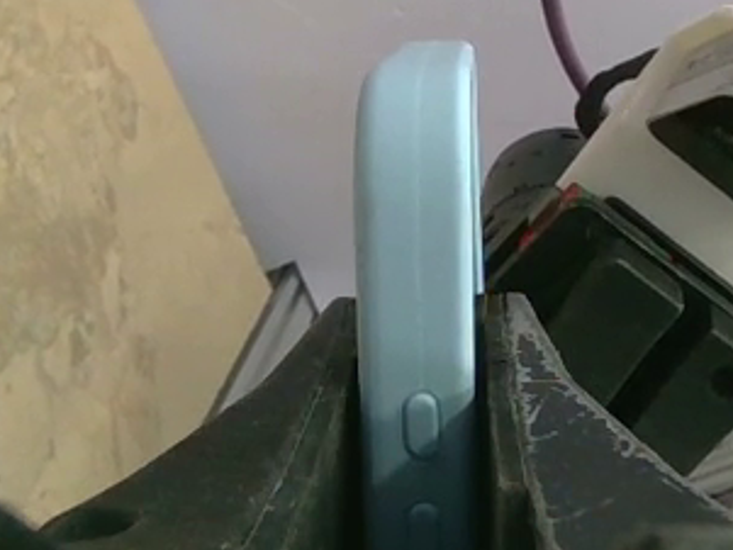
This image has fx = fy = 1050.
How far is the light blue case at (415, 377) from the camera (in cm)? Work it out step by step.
Physical size ≈ 1.1 cm
Endpoints: (359, 378), (476, 376)
Size in pixels = sqrt((476 - 359)^2 + (378 - 376)^2) = 117 px
Distance = focal length * physical size / size in pixels = 1050 * 1.1 / 117 = 9.9 cm
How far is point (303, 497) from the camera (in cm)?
7.8
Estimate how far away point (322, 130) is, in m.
0.819
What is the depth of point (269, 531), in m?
0.069
